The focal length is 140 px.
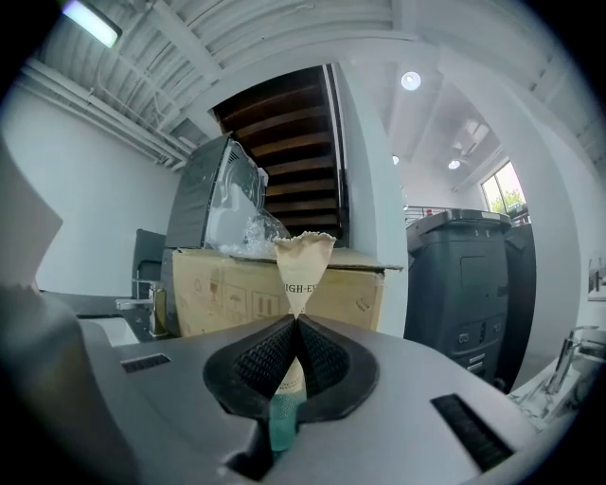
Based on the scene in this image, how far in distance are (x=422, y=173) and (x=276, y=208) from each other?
13.275 ft

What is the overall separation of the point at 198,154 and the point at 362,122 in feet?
3.70

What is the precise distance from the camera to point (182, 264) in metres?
0.30

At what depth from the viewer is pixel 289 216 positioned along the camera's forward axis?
2.21 metres

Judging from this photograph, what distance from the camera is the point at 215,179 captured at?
0.74 m

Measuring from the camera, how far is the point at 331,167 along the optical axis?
1483 millimetres

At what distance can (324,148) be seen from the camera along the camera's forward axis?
1.39 meters

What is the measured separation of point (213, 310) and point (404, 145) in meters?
4.69

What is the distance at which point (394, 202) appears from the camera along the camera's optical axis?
1.315 feet

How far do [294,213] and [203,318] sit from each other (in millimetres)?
1946

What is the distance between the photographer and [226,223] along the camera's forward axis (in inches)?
31.03

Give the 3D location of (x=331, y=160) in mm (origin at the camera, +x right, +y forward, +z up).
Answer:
(335, 1464, 918)

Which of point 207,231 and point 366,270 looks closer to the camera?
point 366,270

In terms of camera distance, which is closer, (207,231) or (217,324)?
(217,324)

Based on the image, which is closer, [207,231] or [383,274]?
[383,274]

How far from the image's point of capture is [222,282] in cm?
24.0

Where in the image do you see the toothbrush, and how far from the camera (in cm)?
(303,260), 10.7 cm

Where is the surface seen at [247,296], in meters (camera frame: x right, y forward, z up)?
(-0.089, 0.219, -0.088)
